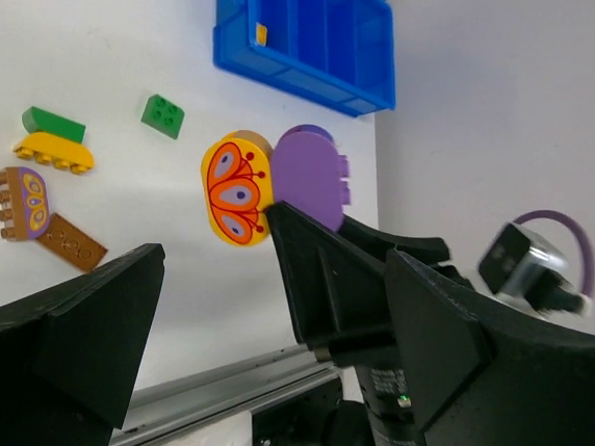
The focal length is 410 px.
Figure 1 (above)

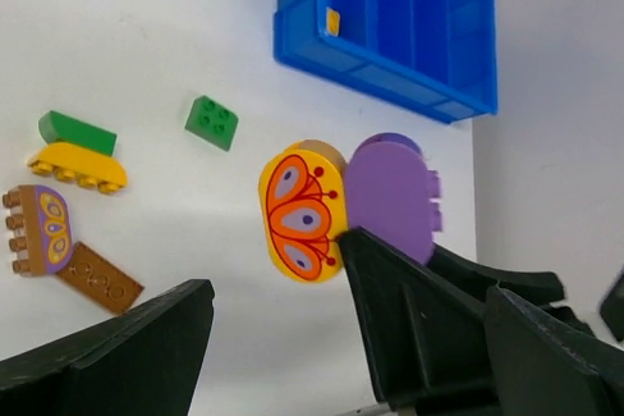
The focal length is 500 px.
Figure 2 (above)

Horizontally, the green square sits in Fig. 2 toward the left.
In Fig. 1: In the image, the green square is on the left.
